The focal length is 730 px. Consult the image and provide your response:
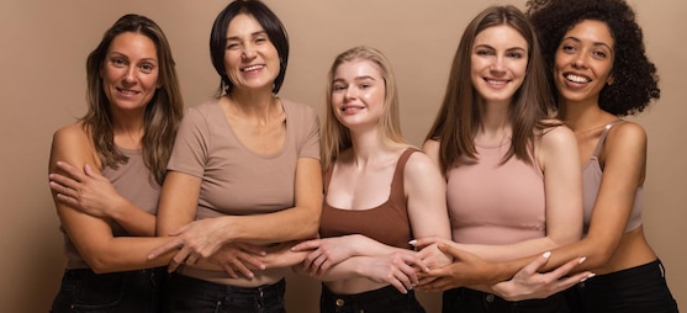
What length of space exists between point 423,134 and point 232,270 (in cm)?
133

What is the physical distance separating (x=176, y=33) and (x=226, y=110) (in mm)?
1038

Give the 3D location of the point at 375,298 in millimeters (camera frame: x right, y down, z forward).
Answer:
(103, 458, 2352)

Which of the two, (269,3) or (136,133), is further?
(269,3)

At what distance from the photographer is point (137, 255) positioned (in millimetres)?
2267

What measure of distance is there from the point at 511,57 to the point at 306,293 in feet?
5.07

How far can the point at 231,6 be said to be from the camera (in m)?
2.47

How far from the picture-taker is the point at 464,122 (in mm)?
2481

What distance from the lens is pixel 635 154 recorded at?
7.85ft

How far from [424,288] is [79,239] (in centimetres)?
111

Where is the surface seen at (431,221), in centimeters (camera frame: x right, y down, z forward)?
(28, 21, 235)

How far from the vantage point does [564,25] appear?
2.68 meters

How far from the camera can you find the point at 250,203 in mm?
2384

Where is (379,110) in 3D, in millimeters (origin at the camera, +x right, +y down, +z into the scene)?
(123, -159, 2512)

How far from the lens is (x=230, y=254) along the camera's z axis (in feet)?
7.61

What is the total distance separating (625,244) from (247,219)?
51.2 inches

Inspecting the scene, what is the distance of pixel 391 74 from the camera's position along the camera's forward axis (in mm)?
2559

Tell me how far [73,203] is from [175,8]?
134 centimetres

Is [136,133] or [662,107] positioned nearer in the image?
[136,133]

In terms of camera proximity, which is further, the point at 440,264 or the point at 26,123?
the point at 26,123

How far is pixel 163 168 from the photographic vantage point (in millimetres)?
2477
